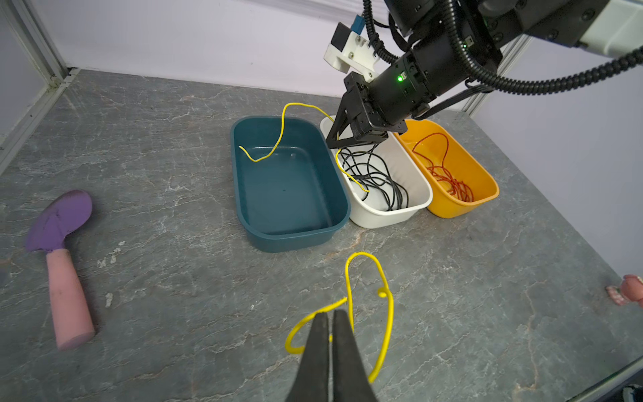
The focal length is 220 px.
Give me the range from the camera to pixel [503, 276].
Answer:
0.42 meters
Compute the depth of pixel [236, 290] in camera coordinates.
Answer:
0.30 meters
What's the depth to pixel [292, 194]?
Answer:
0.41 meters
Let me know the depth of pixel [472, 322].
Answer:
0.35 meters
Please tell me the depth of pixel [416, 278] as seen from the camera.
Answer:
0.37 meters
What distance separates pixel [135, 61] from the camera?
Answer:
0.52 meters
